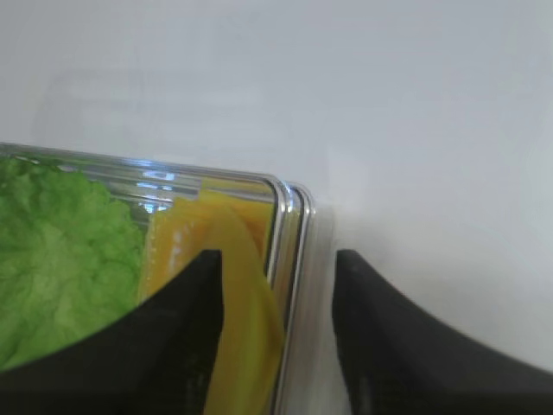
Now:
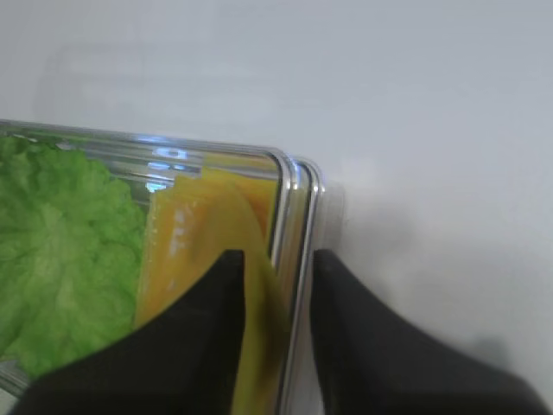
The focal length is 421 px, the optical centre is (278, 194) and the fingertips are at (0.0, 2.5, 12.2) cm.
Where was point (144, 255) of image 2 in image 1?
[142, 273]
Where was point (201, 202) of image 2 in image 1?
[199, 223]
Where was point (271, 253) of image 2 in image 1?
[267, 272]
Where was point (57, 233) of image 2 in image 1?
[57, 251]
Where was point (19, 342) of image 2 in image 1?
[16, 358]
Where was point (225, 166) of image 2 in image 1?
[222, 189]
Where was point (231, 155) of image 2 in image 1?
[227, 180]
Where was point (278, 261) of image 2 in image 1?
[273, 279]
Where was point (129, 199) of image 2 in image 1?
[128, 219]
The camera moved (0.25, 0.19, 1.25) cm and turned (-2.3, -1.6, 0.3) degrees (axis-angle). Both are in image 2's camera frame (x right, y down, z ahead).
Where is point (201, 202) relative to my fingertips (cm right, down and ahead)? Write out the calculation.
Match in image 1: (199, 223)
Lens distortion: small
With the camera's turn undone = (199, 223) rotated by (2.3, 1.6, -0.3) degrees = (211, 206)
Parallax in x = 211 - 201 = 10 px
Pixels from centre = 211 - 278 = -67 px
Depth = (focal length * move right - pixels from centre * move ahead) / parallax = (421 * 0.25 - (-67) * 1.25) / 10 = (105.25 - (-83.75)) / 10 = 189 / 10 = 18.9 cm
Right of the camera = (x - centre x) * depth / focal length = (201 - 278) * 18.9 / 421 = -3.5 cm
Down from the camera = (y - centre y) * depth / focal length = (202 - 194) * 18.9 / 421 = 0.4 cm
Offset = (right, down, depth) - fingertips = (-3.5, 0.4, 18.9) - (0.0, 2.5, 12.2) = (-3.5, -2.1, 6.7) cm
Between the fingers? no
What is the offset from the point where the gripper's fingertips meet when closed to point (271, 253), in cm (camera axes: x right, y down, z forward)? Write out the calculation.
Match in image 1: (267, 272)
Lens distortion: small
With the camera's turn undone = (267, 272) rotated by (2.3, 1.6, -0.3) degrees = (279, 255)
Parallax in x = 279 - 271 = 8 px, too small to triangulate
Depth by eye ≈ 13.1 cm
Right of the camera = (x - centre x) * depth / focal length = (271 - 278) * 13.1 / 421 = -0.2 cm
Down from the camera = (y - centre y) * depth / focal length = (253 - 194) * 13.1 / 421 = 1.8 cm
Offset = (right, down, depth) - fingertips = (-0.2, 1.8, 13.1) - (0.0, 2.5, 12.2) = (-0.2, -0.7, 0.9) cm
Between the fingers? maybe
